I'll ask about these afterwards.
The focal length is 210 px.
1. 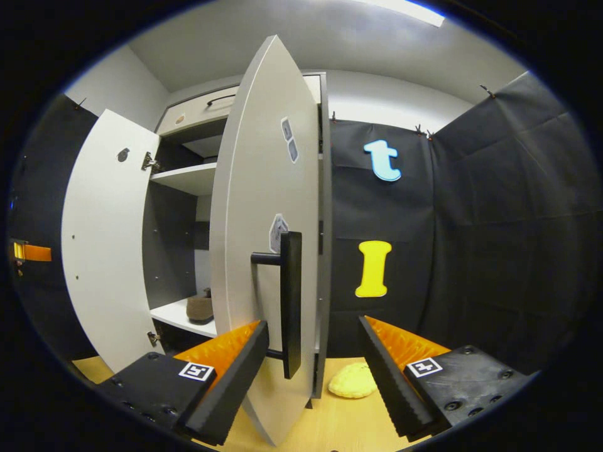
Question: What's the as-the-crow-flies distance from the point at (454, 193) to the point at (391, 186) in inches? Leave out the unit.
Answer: 14.3

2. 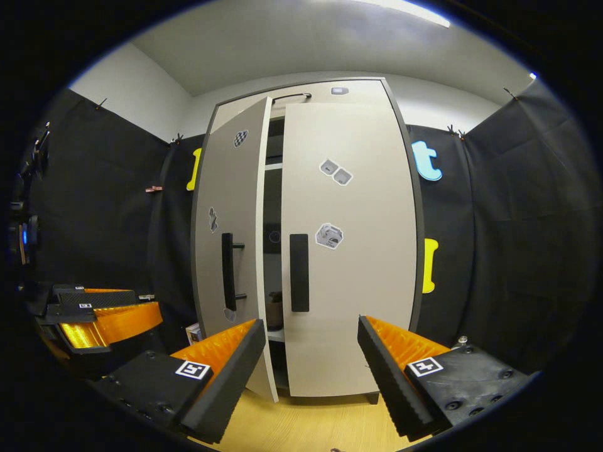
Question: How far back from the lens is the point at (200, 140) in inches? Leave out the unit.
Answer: 43.6

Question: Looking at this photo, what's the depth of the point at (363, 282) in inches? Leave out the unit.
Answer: 11.8

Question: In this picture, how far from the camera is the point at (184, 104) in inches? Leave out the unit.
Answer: 52.0

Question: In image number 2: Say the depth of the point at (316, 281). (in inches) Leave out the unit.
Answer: 12.0

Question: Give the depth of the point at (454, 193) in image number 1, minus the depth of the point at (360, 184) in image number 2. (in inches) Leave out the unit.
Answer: 18.9

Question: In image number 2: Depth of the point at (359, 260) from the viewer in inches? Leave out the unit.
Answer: 12.0

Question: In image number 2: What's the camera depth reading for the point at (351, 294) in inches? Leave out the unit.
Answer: 11.8

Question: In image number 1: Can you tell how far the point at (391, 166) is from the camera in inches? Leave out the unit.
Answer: 39.8

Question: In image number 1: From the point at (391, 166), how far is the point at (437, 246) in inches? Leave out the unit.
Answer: 22.6

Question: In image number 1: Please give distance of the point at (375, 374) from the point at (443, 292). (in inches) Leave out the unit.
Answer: 41.5

